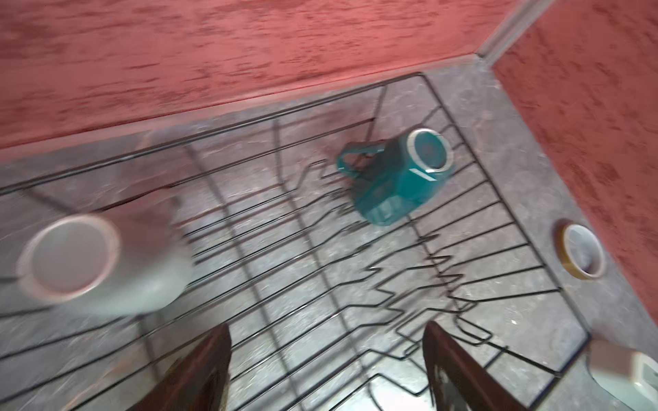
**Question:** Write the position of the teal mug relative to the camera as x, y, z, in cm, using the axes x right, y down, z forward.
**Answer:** [8.0, -3.1, 22.0]

